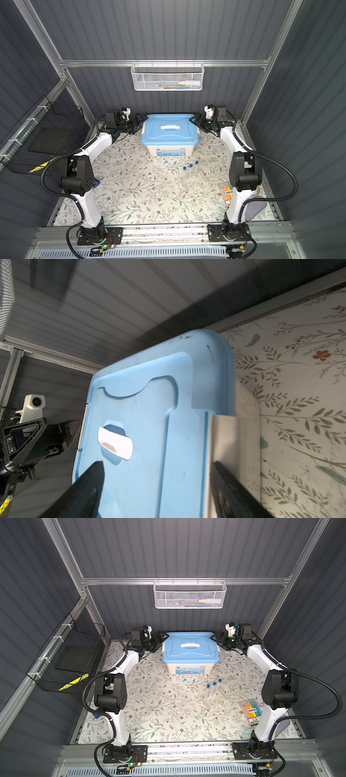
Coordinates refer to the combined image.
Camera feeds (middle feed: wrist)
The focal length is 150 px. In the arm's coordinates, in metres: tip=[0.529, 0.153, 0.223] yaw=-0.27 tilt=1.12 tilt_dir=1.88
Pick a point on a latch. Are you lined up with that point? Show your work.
Latch: at (223, 440)
Going straight down, the gripper lands at: (183, 466)
Offset right in the image ≈ 0.032 m
Offset up in the image ≈ 0.017 m
Image right, in the arm's axes = (cos(yaw), sin(yaw)) = (cos(-0.27), sin(-0.27)) = (0.964, -0.267)
Image up, in the arm's axes = (-sin(yaw), cos(yaw)) = (0.267, 0.964)
Move = offset right × image right + offset up × image up = 0.032 × (0.964, -0.267) + 0.017 × (0.267, 0.964) = (0.035, 0.008) m
New position = tip + move = (0.529, 0.153) + (0.035, 0.008) = (0.564, 0.161) m
Length of the move = √(0.035² + 0.008²) = 0.036 m
Lined up (within 0.02 m)? 0.036 ≥ 0.02, so no
